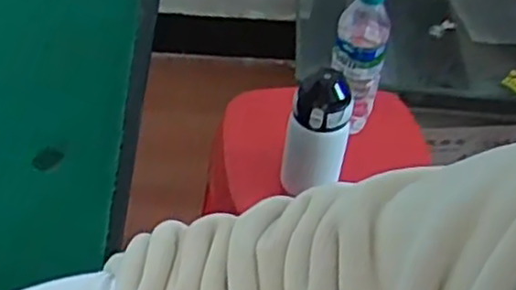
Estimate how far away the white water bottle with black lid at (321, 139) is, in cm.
88.9
